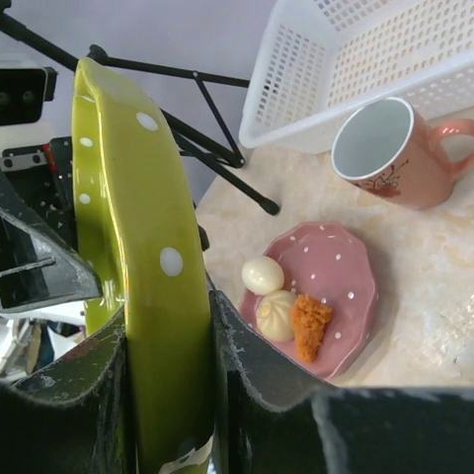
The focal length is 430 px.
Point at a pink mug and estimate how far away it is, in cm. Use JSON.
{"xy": [381, 128], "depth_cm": 40.5}
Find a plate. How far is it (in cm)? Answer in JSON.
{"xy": [318, 252], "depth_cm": 50.4}
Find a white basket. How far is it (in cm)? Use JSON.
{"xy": [321, 53], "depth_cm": 61.9}
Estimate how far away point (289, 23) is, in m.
0.60
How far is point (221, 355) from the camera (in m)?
0.09
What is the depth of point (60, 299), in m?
0.23
